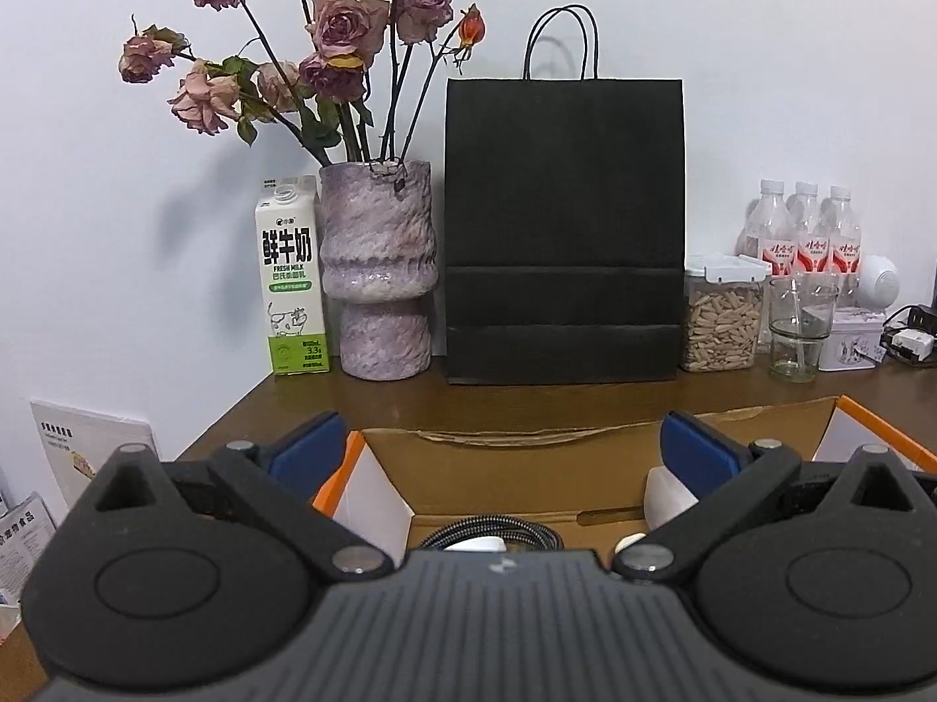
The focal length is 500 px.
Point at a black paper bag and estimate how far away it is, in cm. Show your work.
Position in the image: (565, 177)
Edge pixels: (564, 80), (564, 382)
Span in the image = 382 - 80 = 302 px
Real span: about 32.3 cm
Depth = focal length * real span / span in the image = 500 * 32.3 / 302 = 53.5 cm
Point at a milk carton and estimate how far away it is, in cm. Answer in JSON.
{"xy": [285, 215], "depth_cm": 52.2}
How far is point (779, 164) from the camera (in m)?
0.592
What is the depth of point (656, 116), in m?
0.474
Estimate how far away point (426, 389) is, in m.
0.526
